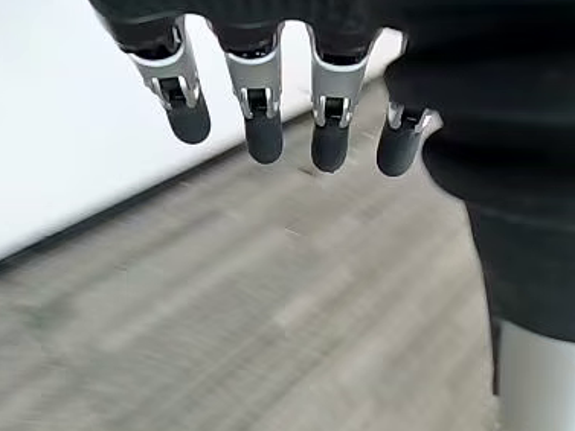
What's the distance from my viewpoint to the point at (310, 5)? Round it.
It's roughly 7 cm from the lens.
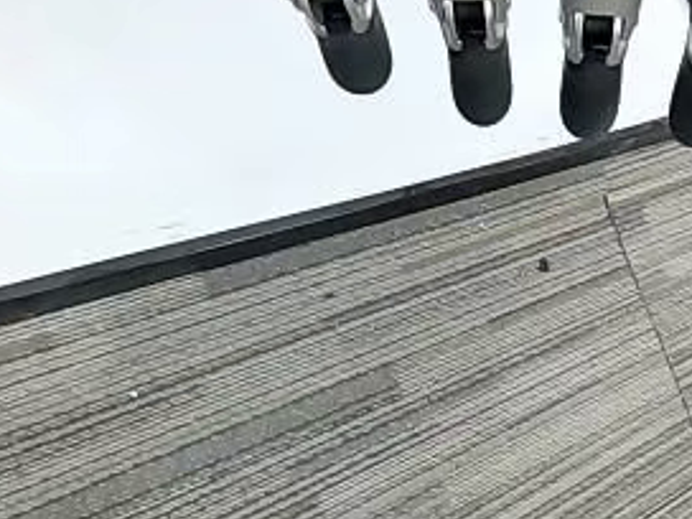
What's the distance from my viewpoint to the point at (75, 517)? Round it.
It's roughly 55 cm from the lens.
